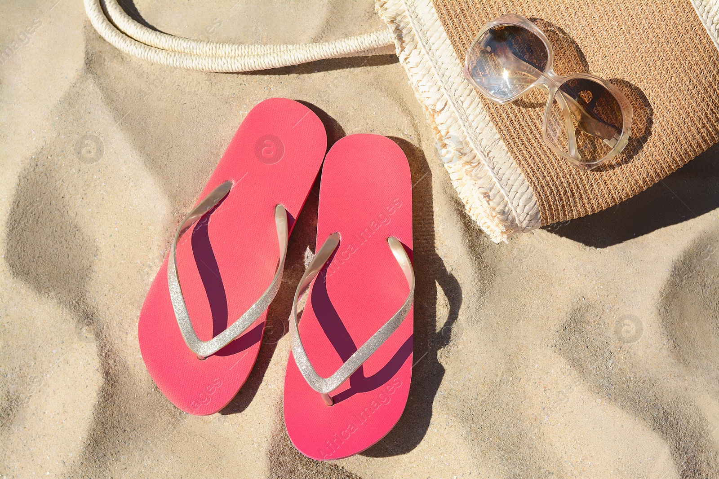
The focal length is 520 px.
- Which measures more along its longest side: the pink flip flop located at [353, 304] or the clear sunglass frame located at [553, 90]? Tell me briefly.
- That's the pink flip flop.
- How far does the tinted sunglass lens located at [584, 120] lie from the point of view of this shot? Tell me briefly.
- About 380 millimetres from the camera.
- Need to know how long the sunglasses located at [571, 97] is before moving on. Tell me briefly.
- About 135 millimetres.
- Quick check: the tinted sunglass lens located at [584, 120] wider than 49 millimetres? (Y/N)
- Y
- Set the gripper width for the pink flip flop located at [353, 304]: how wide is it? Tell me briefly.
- Maybe 99 millimetres.
